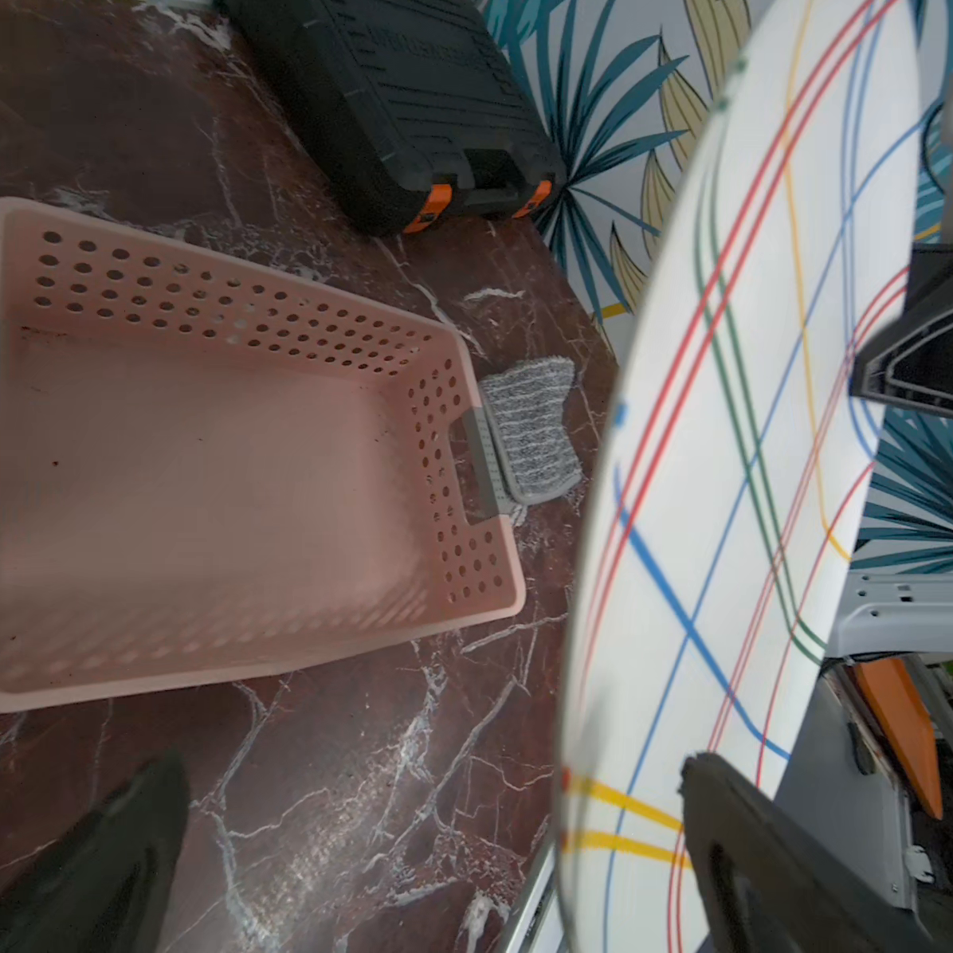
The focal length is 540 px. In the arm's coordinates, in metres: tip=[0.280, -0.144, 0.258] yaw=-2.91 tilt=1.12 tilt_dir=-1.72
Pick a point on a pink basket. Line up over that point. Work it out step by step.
Pink basket: at (196, 492)
Going straight down, the gripper lands at: (128, 794)
Offset right in the image ≈ -0.001 m
Offset up in the image ≈ 0.152 m
Image right, in the arm's axes = (cos(yaw), sin(yaw)) = (cos(-2.91), sin(-2.91)) = (-0.973, -0.230)
Image up, in the arm's axes = (-sin(yaw), cos(yaw)) = (0.230, -0.973)
Move = offset right · image right + offset up · image up = -0.001 · (-0.973, -0.230) + 0.152 · (0.230, -0.973) = (0.036, -0.148) m
New position = tip + move = (0.280, -0.144) + (0.036, -0.148) = (0.316, -0.292) m
Distance to move = √(0.036² + (-0.148)²) = 0.152 m
Already lined up (within 0.02 m)? 0.152 ≥ 0.02, so no
